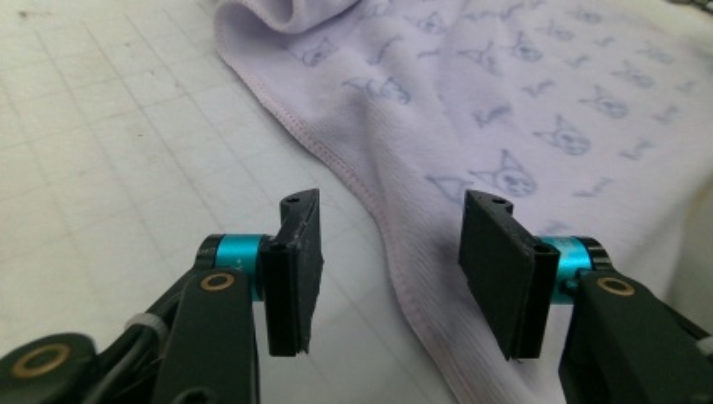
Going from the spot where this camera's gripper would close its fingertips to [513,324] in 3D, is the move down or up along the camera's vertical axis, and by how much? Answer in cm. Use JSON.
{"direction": "down", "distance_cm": 1.8}

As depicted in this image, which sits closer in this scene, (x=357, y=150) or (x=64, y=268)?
(x=64, y=268)

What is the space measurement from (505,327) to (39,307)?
12.3 cm

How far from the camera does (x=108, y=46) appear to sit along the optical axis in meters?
0.173

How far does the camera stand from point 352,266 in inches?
4.95

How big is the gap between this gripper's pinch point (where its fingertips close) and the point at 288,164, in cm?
5.6

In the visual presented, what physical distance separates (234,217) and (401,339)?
0.070m

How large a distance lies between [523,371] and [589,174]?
0.345 ft

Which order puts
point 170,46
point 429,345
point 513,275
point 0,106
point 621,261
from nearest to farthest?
point 513,275 < point 429,345 < point 621,261 < point 0,106 < point 170,46

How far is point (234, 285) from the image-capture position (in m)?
0.066

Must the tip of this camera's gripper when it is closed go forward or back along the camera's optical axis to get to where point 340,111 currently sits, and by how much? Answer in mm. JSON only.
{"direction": "forward", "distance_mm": 37}

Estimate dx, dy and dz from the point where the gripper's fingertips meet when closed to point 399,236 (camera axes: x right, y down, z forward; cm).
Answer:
(0.4, 0.3, 0.0)

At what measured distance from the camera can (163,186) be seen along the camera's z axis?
132 mm

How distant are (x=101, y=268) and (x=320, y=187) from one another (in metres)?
0.076

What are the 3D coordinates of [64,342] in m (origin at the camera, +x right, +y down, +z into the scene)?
(-0.044, 0.021, 0.054)

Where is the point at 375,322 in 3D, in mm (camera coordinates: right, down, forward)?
(6, 38, 116)

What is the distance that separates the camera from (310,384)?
0.101 meters

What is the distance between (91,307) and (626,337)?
0.416ft

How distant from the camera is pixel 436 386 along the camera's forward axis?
97 millimetres

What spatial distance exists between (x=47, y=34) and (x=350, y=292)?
18.7 centimetres

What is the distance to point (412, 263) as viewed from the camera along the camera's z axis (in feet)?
0.348

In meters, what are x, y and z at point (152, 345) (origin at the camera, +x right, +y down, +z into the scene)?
(-0.034, 0.024, 0.060)

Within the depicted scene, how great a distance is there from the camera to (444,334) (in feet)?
0.307

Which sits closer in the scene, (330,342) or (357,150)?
(330,342)

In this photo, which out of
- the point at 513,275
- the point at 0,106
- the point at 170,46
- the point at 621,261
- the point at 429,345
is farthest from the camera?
the point at 170,46

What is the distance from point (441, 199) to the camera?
118 millimetres

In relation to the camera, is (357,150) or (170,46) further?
(170,46)
